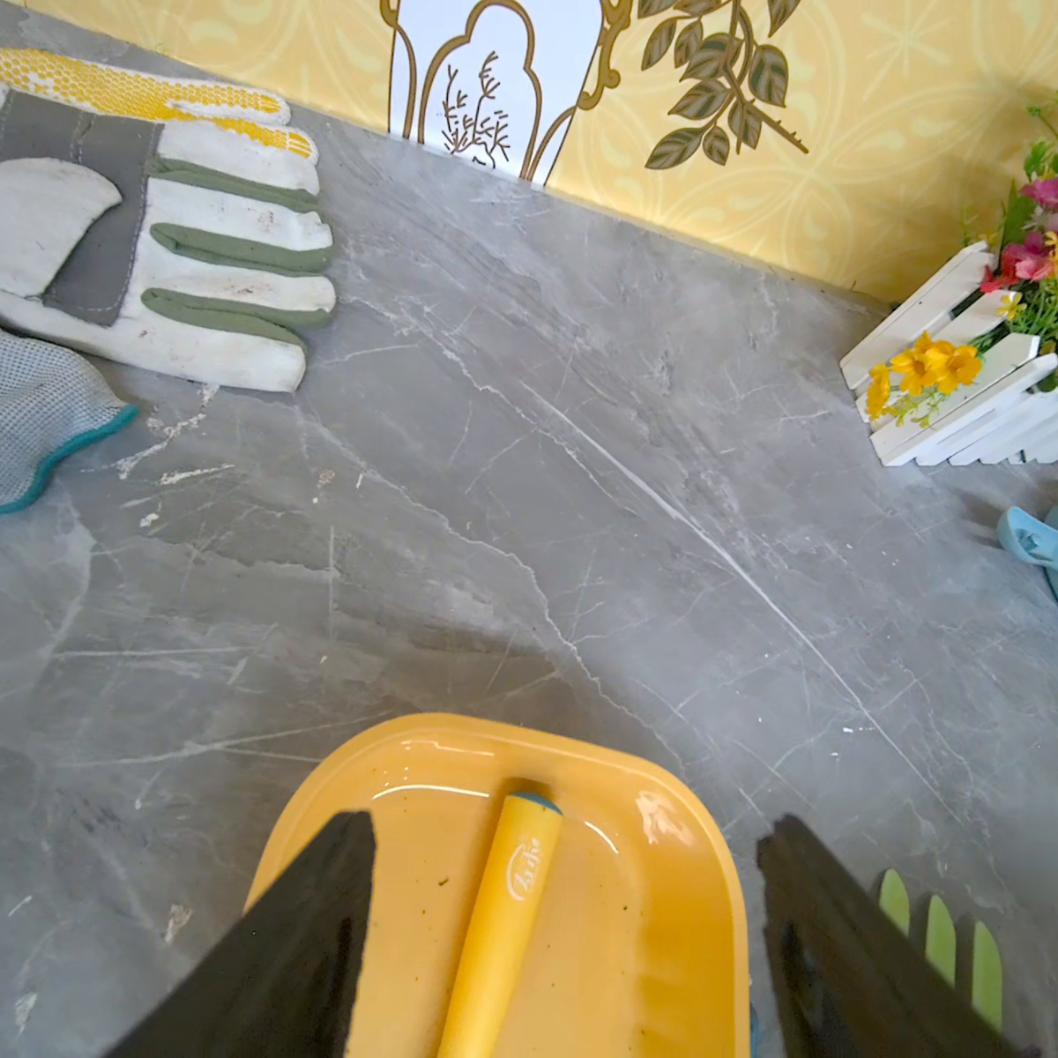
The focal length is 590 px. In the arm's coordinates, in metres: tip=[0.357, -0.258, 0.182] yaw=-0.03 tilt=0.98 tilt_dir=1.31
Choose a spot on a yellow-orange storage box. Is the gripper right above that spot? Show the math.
Yellow-orange storage box: pixel (675, 880)
Going straight down, the gripper lands at: (415, 841)
Gap right in the image ≈ 0.101 m
Gap up in the image ≈ -0.013 m
Image right, in the arm's axes = (cos(yaw), sin(yaw)) = (cos(-0.03), sin(-0.03)) = (1.000, -0.030)
Image up, in the arm's axes = (-sin(yaw), cos(yaw)) = (0.030, 1.000)
Move = gap right × image right + gap up × image up = 0.101 × (1.000, -0.030) + (-0.013) × (0.030, 1.000) = (0.101, -0.016) m
Goal = tip + move = (0.357, -0.258) + (0.101, -0.016) = (0.458, -0.274) m
Length of the move = √(0.101² + (-0.016)²) = 0.102 m
Lined up (within 0.02 m)? 0.102 ≥ 0.02, so no
